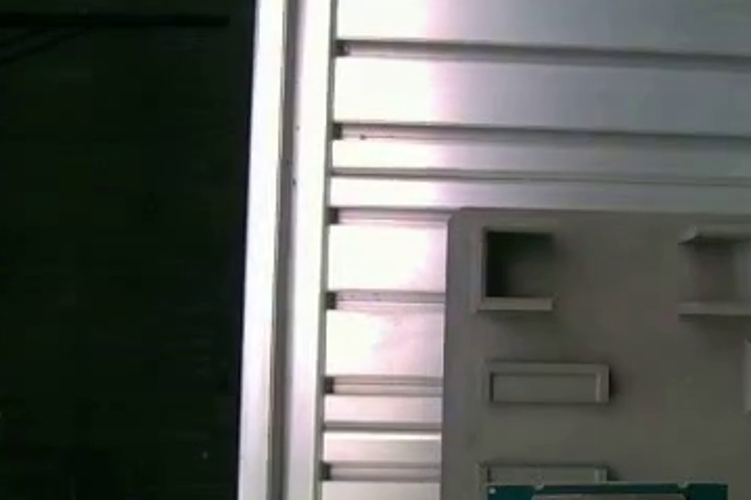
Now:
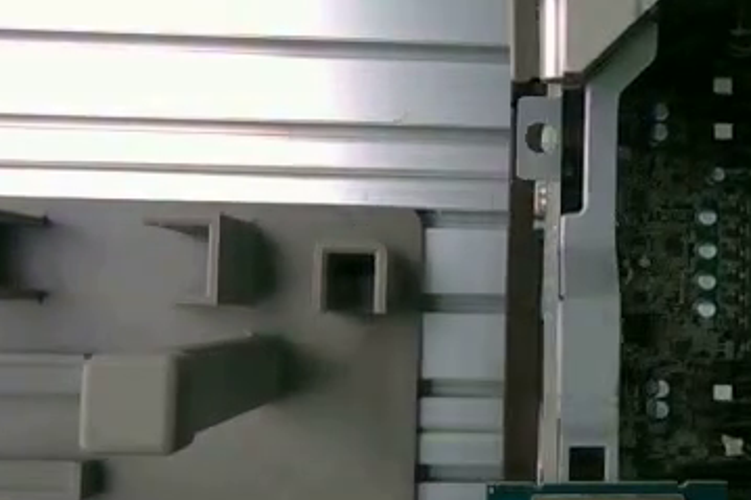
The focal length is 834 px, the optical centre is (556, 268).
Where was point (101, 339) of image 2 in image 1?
[606, 349]
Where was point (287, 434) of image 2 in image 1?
out of view
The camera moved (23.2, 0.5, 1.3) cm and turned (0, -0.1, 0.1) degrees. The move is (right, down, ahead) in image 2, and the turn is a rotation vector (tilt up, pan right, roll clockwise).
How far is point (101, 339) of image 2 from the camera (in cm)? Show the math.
In image 1: (606, 349)
Lens distortion: small
Corrected for the turn = (606, 349) rotated by (0, 0.1, -0.1) degrees = (608, 349)
Disparity in x = 608 − 101 = 507 px
Pixels from centre = 608 − 556 = 52 px
Depth = (focal length × move right − pixels from centre × move ahead) / disparity = (834 × 23.2 − 52 × 1.3) / 507 = (19348.8 − 67.6) / 507 = 19281.2 / 507 = 38.0 cm
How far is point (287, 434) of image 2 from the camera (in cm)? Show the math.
In image 1: out of view, so can't triangulate
Depth ≈ 38.0 cm
